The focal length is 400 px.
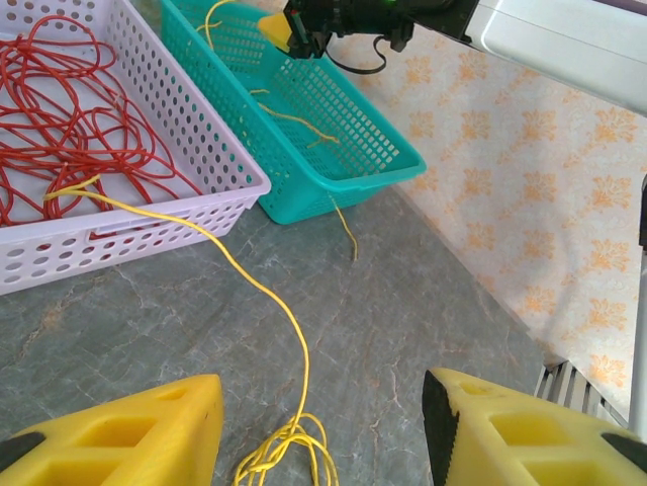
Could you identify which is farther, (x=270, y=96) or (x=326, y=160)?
(x=270, y=96)

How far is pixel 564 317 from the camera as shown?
640mm

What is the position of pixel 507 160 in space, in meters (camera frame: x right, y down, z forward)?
(0.306, -0.135, 0.640)

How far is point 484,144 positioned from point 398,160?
0.680ft

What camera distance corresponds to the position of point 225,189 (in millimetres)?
403

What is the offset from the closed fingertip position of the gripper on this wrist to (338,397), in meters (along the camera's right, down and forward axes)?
(0.017, 0.105, 0.268)

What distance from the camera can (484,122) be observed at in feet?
2.12

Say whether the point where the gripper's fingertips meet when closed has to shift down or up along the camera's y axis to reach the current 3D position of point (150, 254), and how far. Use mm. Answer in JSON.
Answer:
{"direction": "up", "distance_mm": 25}

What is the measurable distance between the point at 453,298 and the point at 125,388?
0.45 m

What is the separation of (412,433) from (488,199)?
0.43 m

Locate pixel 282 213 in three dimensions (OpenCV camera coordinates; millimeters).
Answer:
(-41, -35, 449)

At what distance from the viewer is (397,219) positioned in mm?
640

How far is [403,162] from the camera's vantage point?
0.54 metres

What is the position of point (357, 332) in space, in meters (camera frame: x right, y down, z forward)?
(0.042, 0.095, 0.428)

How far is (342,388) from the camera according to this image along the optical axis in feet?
1.21

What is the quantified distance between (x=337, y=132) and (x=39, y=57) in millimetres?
372

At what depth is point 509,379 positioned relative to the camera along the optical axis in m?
0.53

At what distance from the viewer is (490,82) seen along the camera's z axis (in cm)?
62.8

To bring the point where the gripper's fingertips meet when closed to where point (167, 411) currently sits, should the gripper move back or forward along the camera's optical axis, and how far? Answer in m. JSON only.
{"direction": "back", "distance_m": 0.022}

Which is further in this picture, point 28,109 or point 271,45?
point 271,45

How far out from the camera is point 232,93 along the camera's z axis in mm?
418

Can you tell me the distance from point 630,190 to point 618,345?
0.24 metres

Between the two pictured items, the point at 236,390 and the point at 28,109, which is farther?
the point at 28,109

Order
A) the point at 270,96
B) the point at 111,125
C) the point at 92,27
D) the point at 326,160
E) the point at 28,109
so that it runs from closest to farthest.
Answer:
the point at 28,109 < the point at 111,125 < the point at 92,27 < the point at 326,160 < the point at 270,96

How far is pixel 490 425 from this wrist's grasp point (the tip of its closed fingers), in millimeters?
39

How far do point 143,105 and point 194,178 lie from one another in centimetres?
11.8

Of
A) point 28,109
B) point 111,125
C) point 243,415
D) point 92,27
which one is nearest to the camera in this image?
point 243,415
